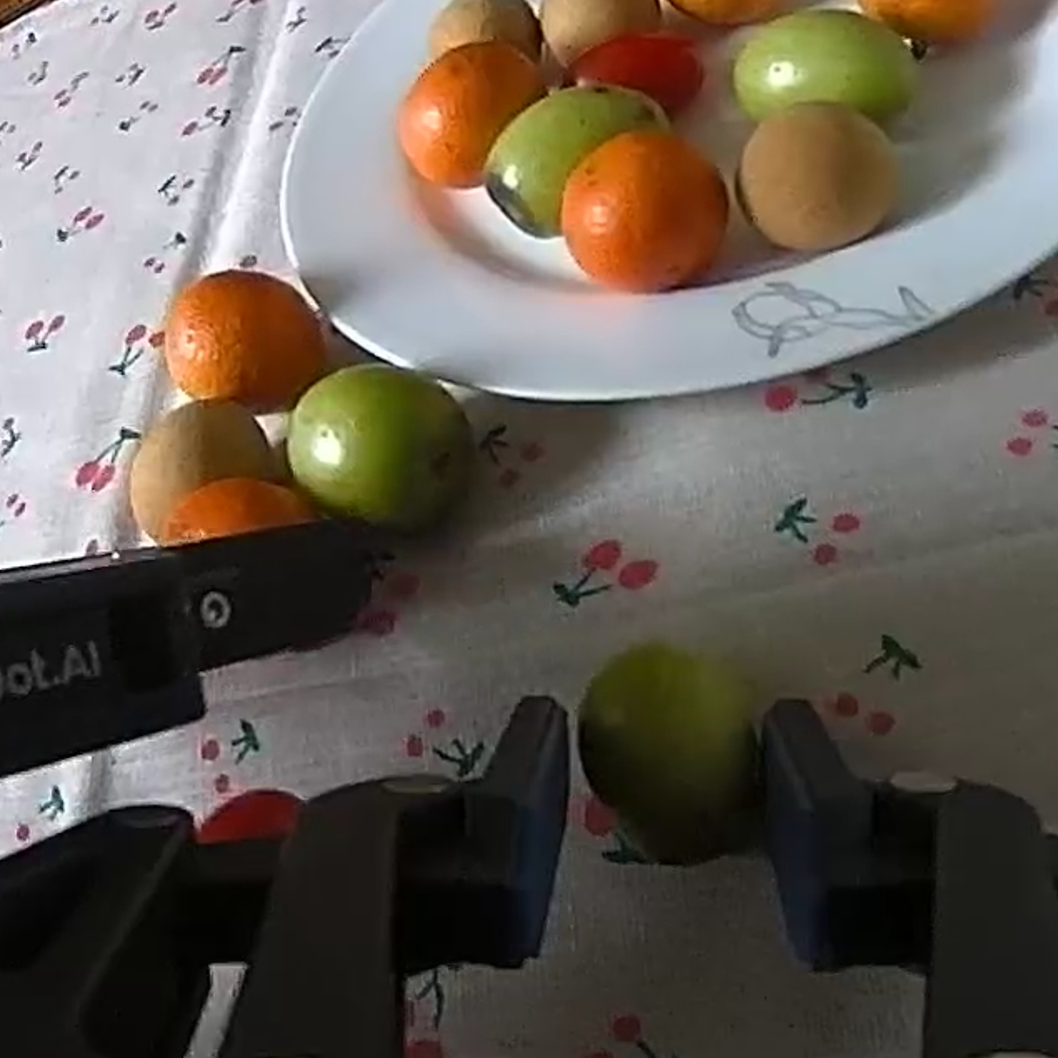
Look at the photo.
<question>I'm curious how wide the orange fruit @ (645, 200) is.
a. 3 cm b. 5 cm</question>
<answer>a. 3 cm</answer>
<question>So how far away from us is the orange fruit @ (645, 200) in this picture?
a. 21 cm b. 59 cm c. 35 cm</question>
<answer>a. 21 cm</answer>
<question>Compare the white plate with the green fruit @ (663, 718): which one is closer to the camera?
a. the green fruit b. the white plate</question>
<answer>a. the green fruit</answer>
